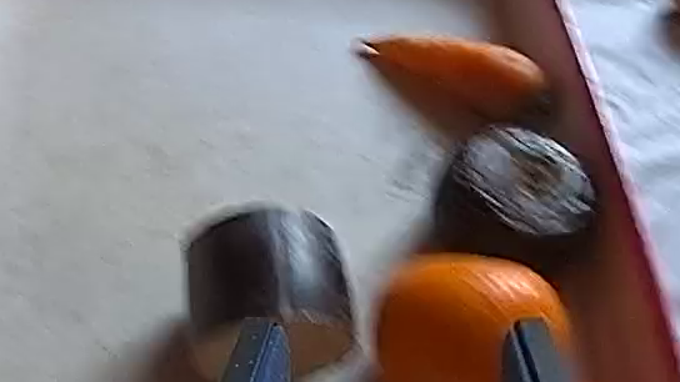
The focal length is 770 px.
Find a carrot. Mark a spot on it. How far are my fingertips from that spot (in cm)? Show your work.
Where the fingertips would meet: at (391, 335), depth ≈ 13.1 cm
Carrot: at (504, 83), depth ≈ 22.3 cm
Ahead = object depth - fingertip depth = 22.3 - 13.1 = 9.2 cm
Right of the fingertips ≈ 3.3 cm
Down from the fingertips ≈ -5.0 cm
Total distance = √(ahead² + right² + down²) = √(9.2² + 3.3² + (-5.0)²) = 11.0 cm
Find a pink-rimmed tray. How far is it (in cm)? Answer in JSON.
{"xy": [121, 55], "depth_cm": 22.3}
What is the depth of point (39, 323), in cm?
16.2
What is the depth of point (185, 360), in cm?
16.5
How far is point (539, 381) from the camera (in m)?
0.10
